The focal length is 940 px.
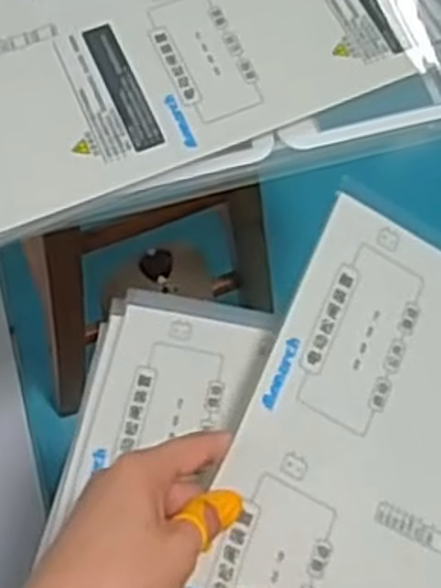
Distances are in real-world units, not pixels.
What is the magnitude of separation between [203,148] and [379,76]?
5.08 inches

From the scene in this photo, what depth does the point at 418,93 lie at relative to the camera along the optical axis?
2.040 feet

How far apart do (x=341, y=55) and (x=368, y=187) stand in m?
0.801

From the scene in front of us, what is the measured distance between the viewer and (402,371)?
53.9cm

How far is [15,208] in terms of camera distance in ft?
1.882

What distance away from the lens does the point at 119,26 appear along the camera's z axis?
61.9 cm

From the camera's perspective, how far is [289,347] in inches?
20.46

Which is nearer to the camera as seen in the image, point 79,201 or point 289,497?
point 289,497

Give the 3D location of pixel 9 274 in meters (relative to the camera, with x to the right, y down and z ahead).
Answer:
(-0.269, -0.025, 1.191)

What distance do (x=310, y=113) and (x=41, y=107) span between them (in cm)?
17.6

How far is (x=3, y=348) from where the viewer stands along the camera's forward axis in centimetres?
119.4

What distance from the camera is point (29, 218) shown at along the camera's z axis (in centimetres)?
57.3

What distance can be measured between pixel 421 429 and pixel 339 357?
0.189 ft

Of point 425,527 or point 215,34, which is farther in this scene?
point 215,34

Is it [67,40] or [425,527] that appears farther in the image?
[67,40]

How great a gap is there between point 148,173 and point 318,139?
0.114 meters

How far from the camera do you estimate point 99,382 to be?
1.878ft

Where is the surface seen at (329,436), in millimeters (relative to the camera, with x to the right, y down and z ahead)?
(57, 74, 519)

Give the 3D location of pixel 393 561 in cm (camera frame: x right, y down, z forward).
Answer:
(8.6, 13.3, 51.0)

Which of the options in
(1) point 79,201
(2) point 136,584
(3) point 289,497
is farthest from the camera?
(1) point 79,201

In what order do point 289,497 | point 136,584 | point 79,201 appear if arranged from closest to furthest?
point 136,584 < point 289,497 < point 79,201

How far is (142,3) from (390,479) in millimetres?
344

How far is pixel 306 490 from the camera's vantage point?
0.511 m
